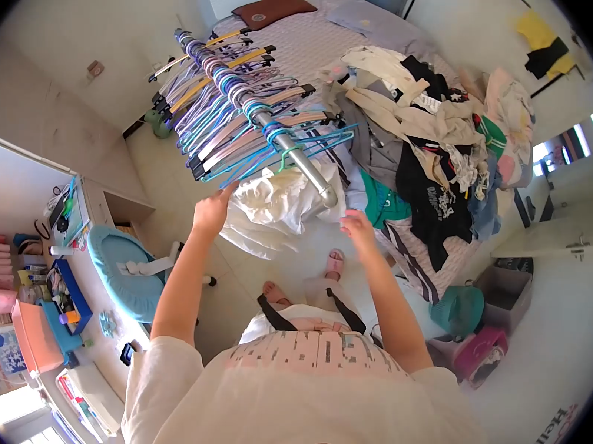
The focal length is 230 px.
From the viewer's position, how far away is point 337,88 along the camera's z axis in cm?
78.2

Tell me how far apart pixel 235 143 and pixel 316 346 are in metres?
0.458

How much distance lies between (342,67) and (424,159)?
513mm

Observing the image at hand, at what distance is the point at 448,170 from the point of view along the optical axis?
732 millimetres

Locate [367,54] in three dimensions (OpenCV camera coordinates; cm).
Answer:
(30.1, -68.9, 71.9)

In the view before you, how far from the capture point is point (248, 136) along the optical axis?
19.69 inches

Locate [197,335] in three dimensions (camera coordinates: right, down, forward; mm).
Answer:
(-644, 748, 1258)

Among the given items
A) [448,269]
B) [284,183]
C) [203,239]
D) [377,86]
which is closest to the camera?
[203,239]

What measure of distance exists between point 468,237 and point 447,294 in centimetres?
44.0

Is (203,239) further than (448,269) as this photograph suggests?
No

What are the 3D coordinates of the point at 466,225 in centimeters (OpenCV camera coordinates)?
(77.7, 1.4, 82.9)

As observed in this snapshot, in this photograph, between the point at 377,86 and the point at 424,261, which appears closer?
the point at 377,86

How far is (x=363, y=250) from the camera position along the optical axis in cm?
45.3

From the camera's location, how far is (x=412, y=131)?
2.329 feet

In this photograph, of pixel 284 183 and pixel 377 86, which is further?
pixel 377 86

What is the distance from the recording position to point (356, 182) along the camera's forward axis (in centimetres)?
93.2

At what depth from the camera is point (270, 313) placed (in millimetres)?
507

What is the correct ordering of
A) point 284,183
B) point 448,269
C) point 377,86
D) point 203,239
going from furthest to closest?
point 448,269 → point 377,86 → point 284,183 → point 203,239

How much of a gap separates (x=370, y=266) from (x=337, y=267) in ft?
2.878

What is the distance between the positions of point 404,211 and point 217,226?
71.4 centimetres

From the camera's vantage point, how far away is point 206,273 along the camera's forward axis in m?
1.194

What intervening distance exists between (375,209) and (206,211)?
0.693 metres

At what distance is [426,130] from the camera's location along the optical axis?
25.92 inches
